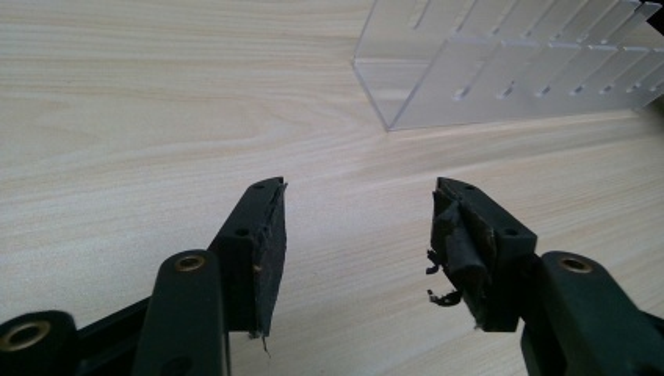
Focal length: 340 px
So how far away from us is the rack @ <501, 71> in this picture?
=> Somewhere near 19.6 cm.
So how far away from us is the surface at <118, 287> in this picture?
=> Somewhere near 12.9 cm.
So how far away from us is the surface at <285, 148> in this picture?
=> Somewhere near 18.6 cm.
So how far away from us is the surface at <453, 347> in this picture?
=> Somewhere near 15.4 cm.
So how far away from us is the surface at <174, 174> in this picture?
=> Somewhere near 15.9 cm.
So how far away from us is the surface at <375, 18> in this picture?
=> Somewhere near 21.6 cm.
